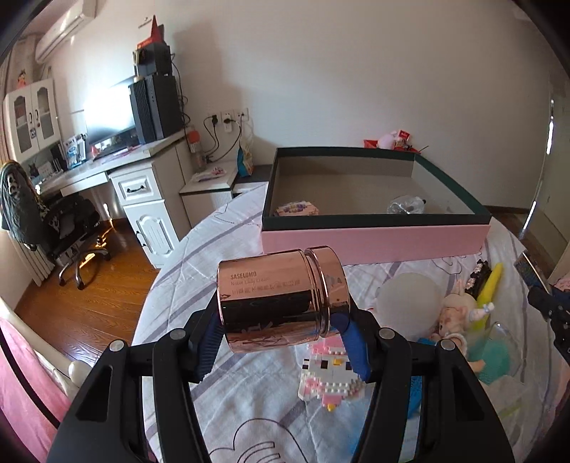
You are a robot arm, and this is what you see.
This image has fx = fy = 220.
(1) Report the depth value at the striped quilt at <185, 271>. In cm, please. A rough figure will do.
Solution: Approx. 22 cm
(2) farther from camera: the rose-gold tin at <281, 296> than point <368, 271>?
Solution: No
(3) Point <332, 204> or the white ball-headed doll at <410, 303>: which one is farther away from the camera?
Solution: Point <332, 204>
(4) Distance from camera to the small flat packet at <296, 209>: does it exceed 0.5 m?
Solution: No
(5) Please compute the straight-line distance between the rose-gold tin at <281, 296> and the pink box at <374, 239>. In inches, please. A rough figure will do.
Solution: Approx. 5 in
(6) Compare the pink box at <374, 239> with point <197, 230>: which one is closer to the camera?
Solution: The pink box at <374, 239>
